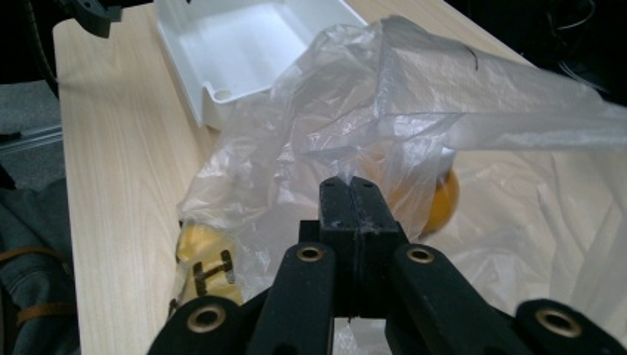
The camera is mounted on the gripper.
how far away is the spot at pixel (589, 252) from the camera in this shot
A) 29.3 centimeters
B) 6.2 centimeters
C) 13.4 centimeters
A) 29.3 centimeters
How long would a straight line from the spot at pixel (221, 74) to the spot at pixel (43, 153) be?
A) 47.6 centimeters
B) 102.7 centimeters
B) 102.7 centimeters
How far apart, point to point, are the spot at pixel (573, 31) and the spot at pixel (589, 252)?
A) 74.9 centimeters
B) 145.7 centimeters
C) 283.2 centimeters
B) 145.7 centimeters
